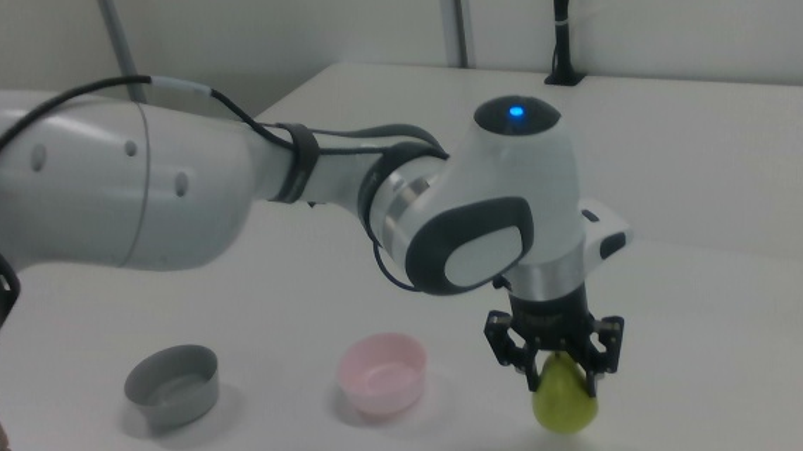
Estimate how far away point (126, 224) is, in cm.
52.9
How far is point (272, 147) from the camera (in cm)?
67.3
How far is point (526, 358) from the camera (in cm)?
87.9
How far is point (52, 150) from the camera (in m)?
0.501
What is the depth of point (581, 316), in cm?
81.6
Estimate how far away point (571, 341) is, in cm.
84.3
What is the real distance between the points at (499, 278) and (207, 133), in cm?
31.6
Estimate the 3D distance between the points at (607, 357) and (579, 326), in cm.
4.9
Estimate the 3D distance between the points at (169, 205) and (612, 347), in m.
0.471
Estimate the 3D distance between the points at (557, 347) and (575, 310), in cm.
7.3
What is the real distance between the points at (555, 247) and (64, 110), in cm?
40.1
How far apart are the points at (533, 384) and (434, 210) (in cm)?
32.0
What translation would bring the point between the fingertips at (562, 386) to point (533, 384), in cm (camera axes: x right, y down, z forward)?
-3.3, -0.4, -0.6
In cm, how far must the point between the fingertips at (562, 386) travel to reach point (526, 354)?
7.7
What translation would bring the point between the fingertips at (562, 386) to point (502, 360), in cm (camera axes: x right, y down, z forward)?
-6.7, -3.2, -2.4
